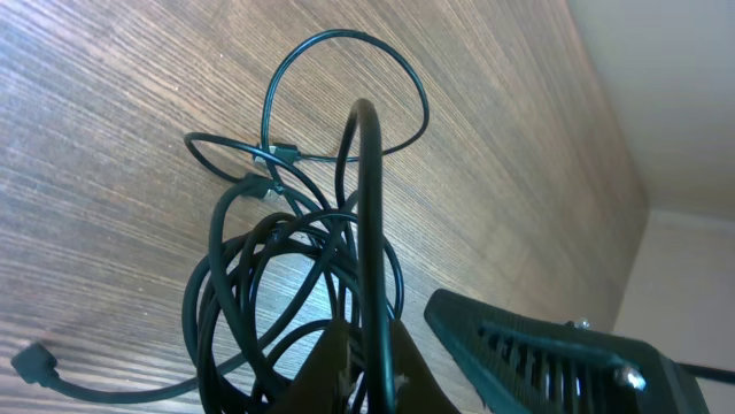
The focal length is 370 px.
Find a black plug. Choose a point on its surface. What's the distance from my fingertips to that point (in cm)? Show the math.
Where the fingertips would meet: pixel (364, 339), depth ~ 9.5 cm
Black plug: pixel (35, 362), depth ~ 18.1 cm
Forward = object depth - fingertip depth = 18.1 - 9.5 = 8.6 cm
Right of the fingertips ~ -16.2 cm
Down from the fingertips ~ 4.2 cm
Straight-line distance = sqrt(forward**2 + right**2 + down**2) = sqrt(8.6**2 + (-16.2)**2 + 4.2**2) = 18.8 cm
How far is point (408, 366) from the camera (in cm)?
6.8
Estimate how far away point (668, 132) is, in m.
0.589
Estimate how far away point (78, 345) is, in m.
0.192
